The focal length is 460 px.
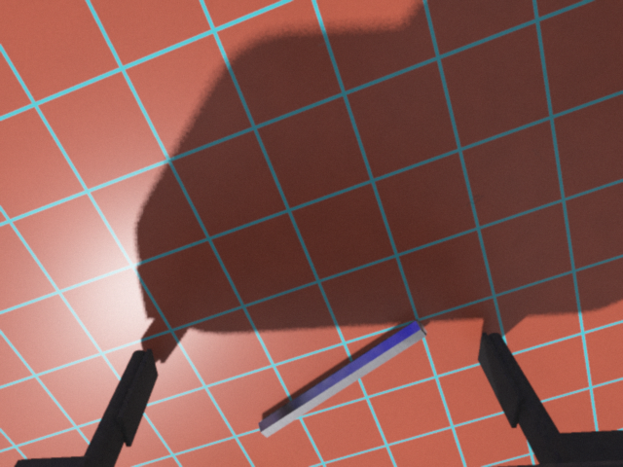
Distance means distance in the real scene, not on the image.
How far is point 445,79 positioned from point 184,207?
0.232 ft

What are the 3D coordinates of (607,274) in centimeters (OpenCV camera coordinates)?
(8.3, 1.2, 12.9)

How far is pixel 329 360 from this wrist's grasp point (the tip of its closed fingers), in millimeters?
8

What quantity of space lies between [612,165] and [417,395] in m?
0.086

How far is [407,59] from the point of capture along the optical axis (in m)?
0.104

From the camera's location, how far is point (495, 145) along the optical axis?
11.3cm

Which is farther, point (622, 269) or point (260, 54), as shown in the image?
point (622, 269)

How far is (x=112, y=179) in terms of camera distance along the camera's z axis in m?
0.113

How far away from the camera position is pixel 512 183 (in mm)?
117

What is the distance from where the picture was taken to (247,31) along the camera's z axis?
101 mm

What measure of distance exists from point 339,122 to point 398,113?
1.4 cm

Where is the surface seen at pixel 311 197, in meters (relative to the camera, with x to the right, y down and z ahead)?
(0.000, -0.009, 0.117)

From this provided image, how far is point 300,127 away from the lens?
11.0cm

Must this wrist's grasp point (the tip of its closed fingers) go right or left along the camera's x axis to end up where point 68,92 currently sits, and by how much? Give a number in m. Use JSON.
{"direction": "left", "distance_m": 0.057}

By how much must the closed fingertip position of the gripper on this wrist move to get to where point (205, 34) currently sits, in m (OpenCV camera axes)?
(-0.025, -0.079, -0.032)

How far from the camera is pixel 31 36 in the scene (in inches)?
3.93

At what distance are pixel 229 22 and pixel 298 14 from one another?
15 millimetres

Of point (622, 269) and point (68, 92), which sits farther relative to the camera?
point (622, 269)

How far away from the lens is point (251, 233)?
12.1cm

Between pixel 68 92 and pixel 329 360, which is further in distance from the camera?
pixel 329 360

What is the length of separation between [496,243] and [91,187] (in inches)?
4.18

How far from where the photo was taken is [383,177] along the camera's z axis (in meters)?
0.115

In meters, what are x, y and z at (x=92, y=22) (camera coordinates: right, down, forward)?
(-0.047, -0.046, 0.099)
